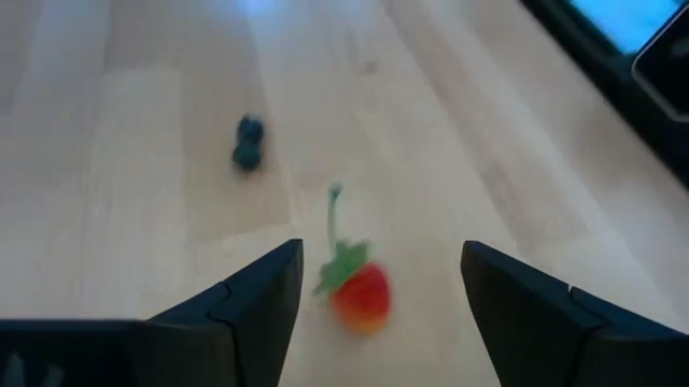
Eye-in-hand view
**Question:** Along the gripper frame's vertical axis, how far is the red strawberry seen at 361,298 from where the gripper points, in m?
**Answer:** 0.03 meters down

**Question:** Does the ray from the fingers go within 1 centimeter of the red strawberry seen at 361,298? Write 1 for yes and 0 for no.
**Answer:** 0

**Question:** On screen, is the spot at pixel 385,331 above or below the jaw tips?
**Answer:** below

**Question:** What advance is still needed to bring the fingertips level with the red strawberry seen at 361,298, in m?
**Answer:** 0.02 meters

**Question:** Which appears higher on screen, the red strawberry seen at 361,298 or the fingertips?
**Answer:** the fingertips

